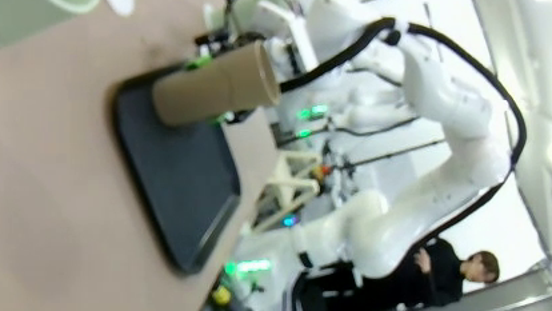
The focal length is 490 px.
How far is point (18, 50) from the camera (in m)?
0.407
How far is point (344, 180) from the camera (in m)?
2.948
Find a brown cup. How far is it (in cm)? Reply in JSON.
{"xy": [239, 82], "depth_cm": 59.4}
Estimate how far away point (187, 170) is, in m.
0.706
